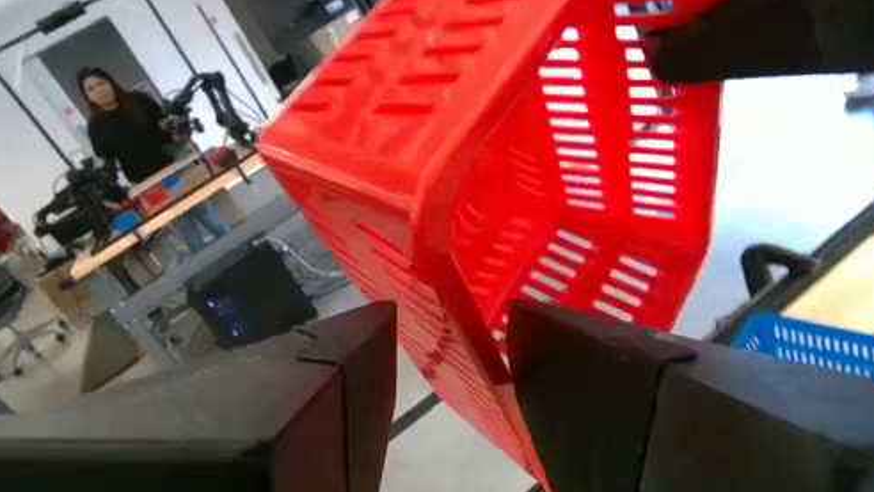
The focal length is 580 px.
How far should I advance the hand so its fingertips are level with the red basket located at (492,164)? 12.6 cm
If the gripper were to line up with the red basket located at (492,164), would it shift left or right? right
